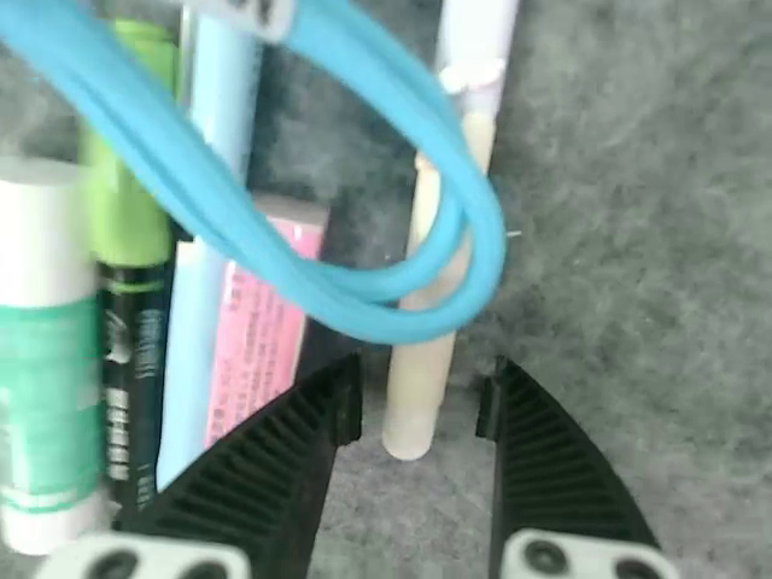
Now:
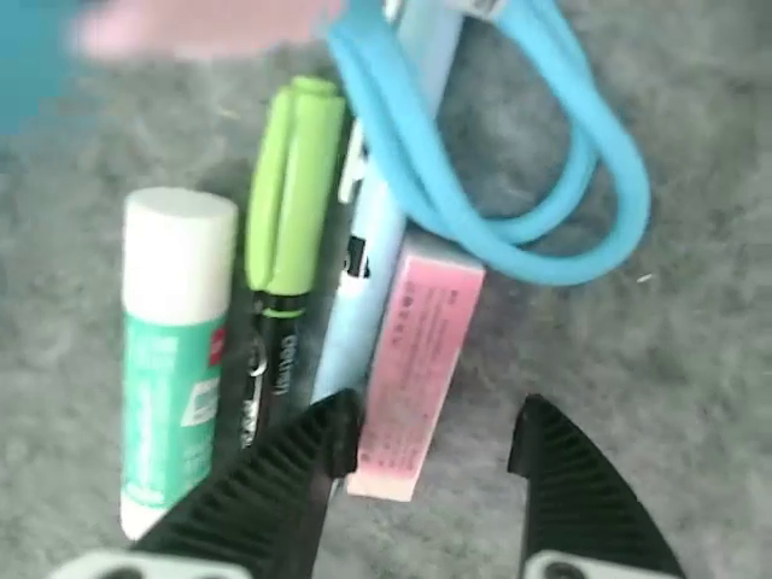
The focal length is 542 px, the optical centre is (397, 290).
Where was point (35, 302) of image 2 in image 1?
out of view
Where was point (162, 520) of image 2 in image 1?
on the gripper
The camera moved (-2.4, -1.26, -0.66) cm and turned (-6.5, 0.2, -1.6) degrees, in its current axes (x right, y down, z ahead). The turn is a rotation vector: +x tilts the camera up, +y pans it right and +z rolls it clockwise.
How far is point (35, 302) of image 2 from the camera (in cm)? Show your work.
Match in image 1: out of view, so can't triangulate
Depth ≈ 13.7 cm
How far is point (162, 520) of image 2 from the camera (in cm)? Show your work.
Match in image 1: it moves with the camera, so can't triangulate
Depth ≈ 8.5 cm
